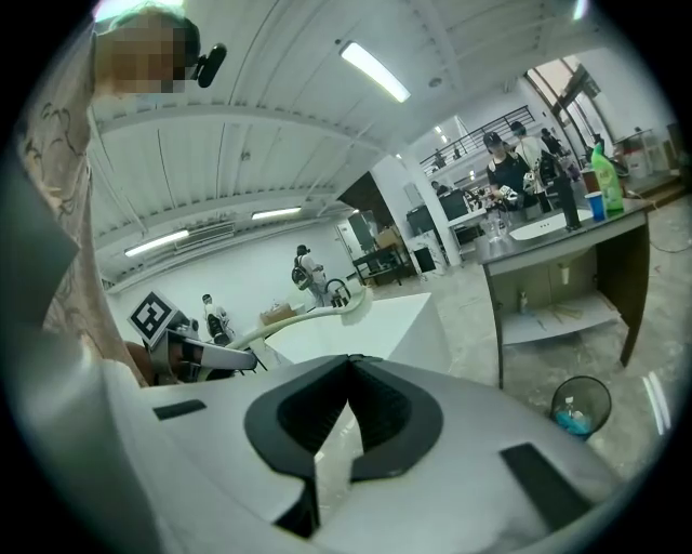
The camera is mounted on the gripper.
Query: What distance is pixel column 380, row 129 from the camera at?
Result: 7.7 feet
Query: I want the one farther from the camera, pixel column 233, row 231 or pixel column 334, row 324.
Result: pixel column 233, row 231
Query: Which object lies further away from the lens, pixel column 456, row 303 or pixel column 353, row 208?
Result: pixel column 353, row 208
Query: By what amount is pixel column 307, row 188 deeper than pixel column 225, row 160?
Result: 6.1 feet
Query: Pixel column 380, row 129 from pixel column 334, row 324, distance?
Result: 10.8 feet
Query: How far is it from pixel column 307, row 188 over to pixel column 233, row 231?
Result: 6.4 feet
